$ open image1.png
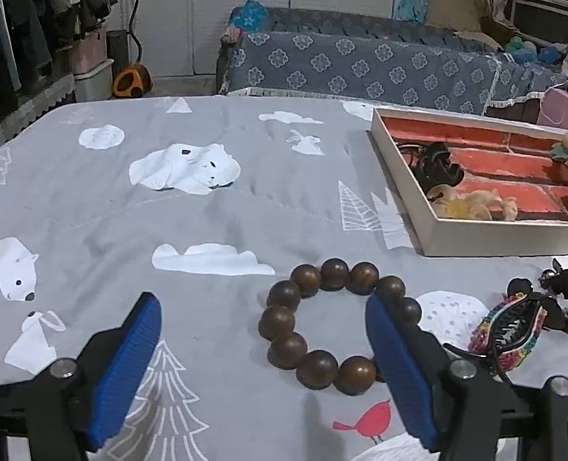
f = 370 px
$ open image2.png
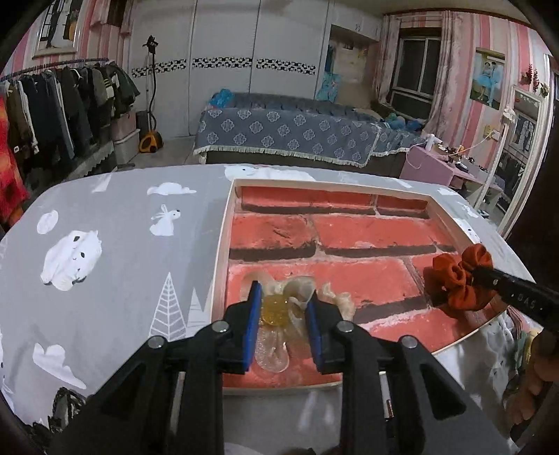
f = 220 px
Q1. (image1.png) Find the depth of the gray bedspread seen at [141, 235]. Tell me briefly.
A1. Roughly 26.0cm.

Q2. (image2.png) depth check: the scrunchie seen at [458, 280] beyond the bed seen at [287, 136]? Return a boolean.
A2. False

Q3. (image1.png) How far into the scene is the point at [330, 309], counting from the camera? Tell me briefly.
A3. That's 22.1cm.

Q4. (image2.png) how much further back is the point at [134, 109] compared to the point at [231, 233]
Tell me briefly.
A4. Something like 191.9cm.

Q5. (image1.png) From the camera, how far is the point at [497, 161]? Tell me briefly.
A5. Its depth is about 40.3cm.

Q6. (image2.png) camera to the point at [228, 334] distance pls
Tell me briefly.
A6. Its depth is about 6.9cm.

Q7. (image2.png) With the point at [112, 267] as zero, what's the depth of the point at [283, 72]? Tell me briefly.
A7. Around 241.0cm deeper.

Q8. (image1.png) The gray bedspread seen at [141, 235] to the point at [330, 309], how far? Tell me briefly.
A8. Roughly 14.7cm in a straight line.

